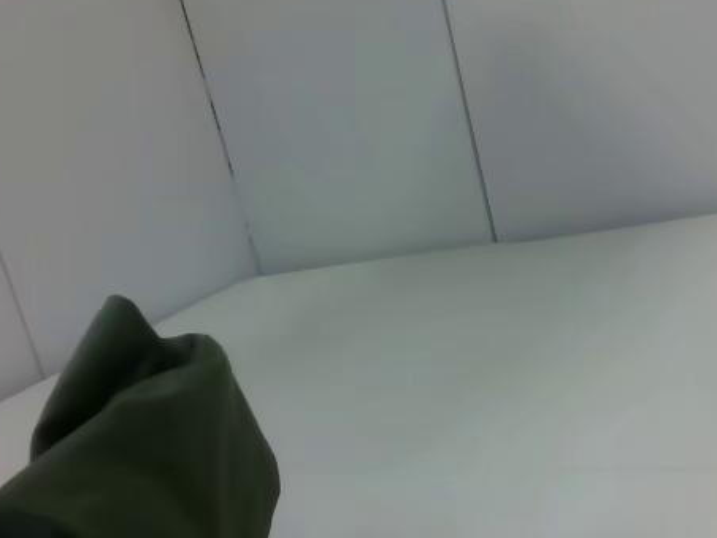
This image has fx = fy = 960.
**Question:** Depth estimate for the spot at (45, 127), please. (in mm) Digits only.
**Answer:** 1126

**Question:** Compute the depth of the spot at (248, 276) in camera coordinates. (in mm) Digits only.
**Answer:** 1383

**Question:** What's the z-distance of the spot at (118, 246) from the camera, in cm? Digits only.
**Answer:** 120

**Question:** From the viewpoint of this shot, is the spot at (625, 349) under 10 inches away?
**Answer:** No.

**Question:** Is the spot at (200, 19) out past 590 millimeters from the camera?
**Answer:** Yes.

